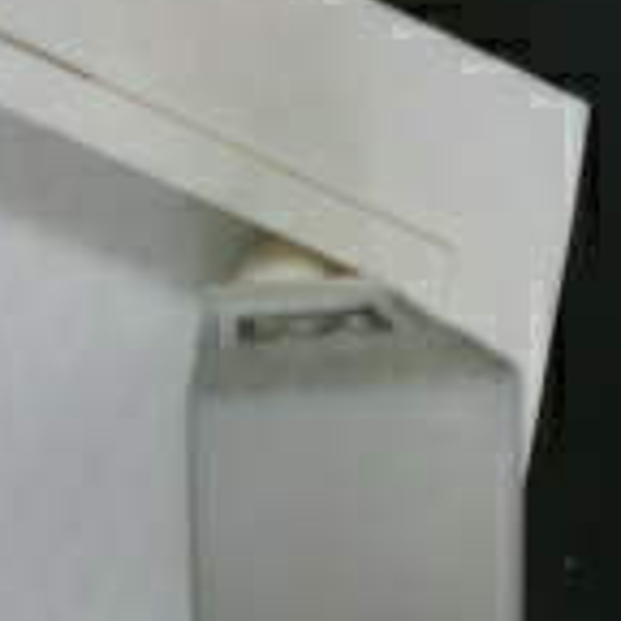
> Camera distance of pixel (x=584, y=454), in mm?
Approximately 160 millimeters
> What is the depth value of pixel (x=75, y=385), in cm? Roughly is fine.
Approximately 15 centimeters
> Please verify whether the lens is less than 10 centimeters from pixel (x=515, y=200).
No
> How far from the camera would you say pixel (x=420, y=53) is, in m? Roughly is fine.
Approximately 0.12 meters
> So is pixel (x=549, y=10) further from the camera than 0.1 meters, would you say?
Yes
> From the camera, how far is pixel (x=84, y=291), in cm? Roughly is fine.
Approximately 15 centimeters
